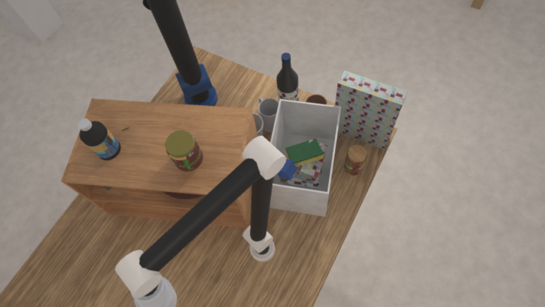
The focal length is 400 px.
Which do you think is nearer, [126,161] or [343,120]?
[126,161]

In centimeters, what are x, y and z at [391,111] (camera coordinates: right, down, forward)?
(36.6, -12.8, 122.9)

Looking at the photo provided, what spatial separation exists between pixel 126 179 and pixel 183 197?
183 millimetres

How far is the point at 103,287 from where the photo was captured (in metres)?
1.296

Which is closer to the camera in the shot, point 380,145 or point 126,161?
point 126,161

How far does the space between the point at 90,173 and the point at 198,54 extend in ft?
2.510

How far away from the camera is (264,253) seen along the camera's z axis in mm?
1259

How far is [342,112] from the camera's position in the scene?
4.458ft

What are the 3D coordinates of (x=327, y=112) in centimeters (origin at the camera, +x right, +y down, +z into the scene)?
(18.1, -13.3, 131.7)

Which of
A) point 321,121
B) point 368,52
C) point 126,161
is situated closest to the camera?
point 126,161

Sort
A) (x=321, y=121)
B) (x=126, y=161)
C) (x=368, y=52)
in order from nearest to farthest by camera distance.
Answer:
(x=126, y=161)
(x=321, y=121)
(x=368, y=52)

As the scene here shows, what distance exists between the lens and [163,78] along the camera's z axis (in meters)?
2.833

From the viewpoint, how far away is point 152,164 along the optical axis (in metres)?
1.133

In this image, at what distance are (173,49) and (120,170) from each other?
404 mm

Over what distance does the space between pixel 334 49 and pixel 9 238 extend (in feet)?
7.886

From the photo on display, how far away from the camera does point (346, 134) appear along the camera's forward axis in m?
1.473

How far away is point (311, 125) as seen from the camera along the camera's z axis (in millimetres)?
1407

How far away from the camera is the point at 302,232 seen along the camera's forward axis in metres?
1.329

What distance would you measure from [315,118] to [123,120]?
2.024 ft

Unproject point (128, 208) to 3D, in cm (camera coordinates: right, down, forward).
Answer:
(-50.5, 19.1, 140.2)

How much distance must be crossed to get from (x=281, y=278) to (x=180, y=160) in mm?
515

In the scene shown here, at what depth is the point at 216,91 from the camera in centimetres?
156.9

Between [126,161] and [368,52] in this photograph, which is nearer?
[126,161]
